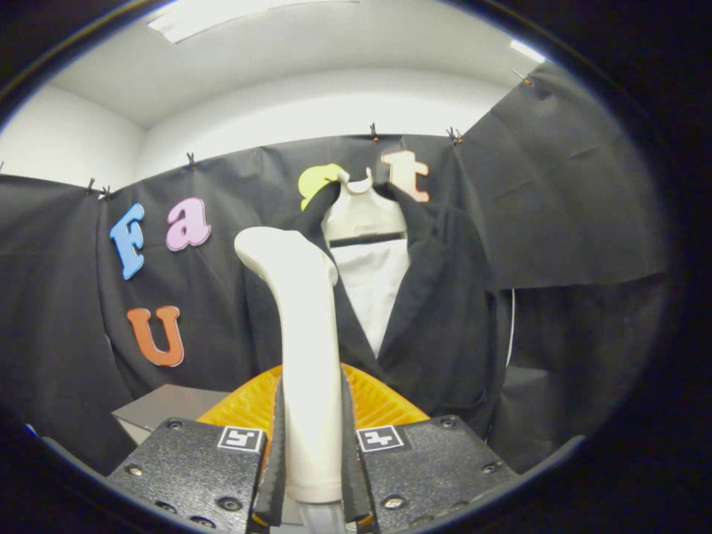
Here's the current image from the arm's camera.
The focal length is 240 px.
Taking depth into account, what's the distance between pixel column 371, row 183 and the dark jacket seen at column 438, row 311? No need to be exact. 26 centimeters.
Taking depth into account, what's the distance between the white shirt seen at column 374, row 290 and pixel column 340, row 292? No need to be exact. 5 centimeters.
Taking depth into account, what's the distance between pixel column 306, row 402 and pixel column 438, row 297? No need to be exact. 29 centimeters.
